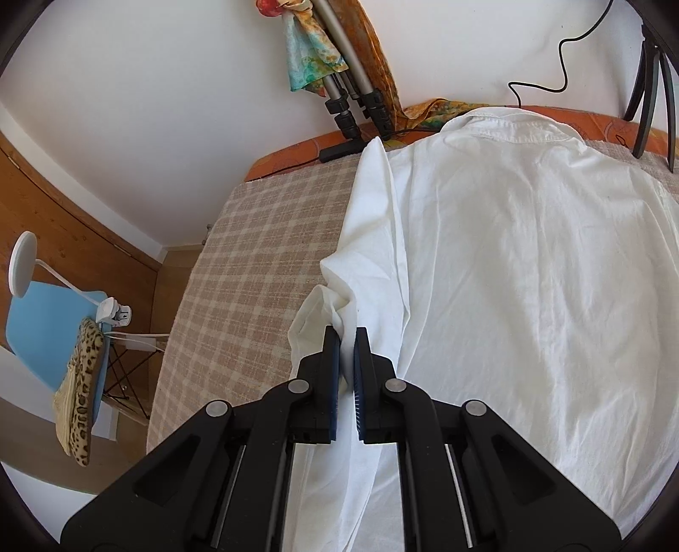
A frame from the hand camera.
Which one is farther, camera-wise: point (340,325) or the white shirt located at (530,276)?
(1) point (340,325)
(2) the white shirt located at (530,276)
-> 2
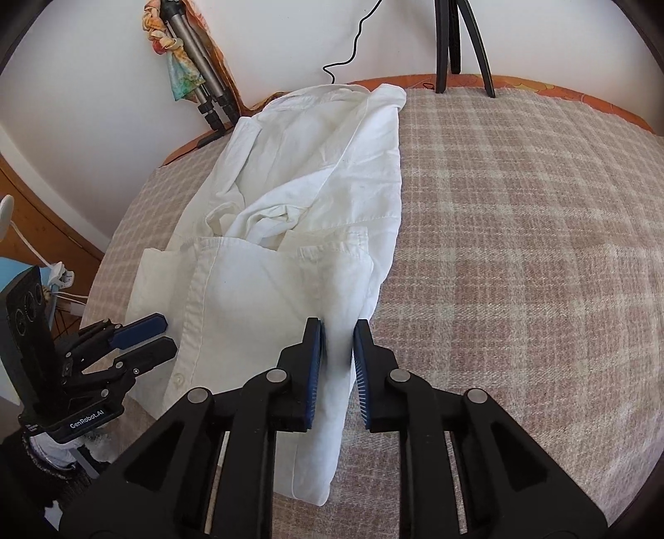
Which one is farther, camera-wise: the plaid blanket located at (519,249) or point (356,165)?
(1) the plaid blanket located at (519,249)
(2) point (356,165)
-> 2
